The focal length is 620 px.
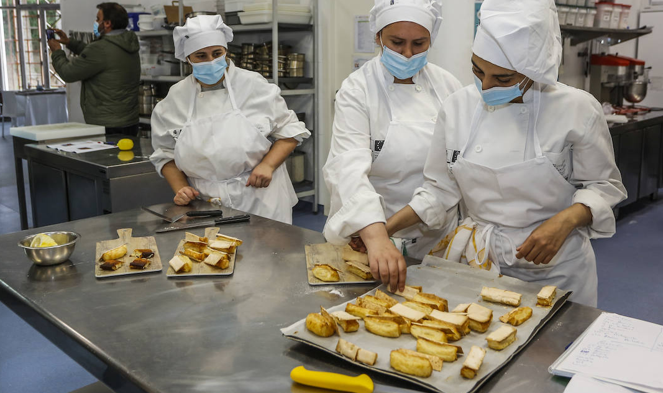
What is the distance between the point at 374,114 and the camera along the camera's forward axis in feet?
6.92

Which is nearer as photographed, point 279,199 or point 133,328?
point 133,328

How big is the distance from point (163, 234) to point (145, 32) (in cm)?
453

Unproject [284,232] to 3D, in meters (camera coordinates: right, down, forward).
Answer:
(-0.15, 0.12, 2.01)

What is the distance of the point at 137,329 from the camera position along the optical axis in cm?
134

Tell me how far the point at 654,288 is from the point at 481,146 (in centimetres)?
282

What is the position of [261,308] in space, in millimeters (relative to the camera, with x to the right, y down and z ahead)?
(-159, 256, 1418)

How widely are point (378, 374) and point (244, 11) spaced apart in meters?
4.58

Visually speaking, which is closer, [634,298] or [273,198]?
[273,198]

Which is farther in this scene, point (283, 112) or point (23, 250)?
point (283, 112)

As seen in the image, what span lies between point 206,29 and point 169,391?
176cm

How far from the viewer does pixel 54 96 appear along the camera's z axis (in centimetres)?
1042

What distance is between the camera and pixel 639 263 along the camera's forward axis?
4.34 meters

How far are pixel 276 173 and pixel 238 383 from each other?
1.72 metres

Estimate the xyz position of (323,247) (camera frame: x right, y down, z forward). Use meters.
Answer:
(-0.02, 0.15, 1.77)

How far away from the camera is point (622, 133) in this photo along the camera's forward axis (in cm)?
512

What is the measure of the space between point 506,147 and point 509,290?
43cm

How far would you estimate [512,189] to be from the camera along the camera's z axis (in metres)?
1.67

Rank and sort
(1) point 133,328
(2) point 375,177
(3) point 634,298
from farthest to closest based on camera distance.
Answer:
(3) point 634,298 → (2) point 375,177 → (1) point 133,328

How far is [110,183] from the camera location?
3.34 meters

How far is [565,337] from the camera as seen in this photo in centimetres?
123

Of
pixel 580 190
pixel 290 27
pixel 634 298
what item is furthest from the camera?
pixel 290 27

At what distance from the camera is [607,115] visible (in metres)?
5.30
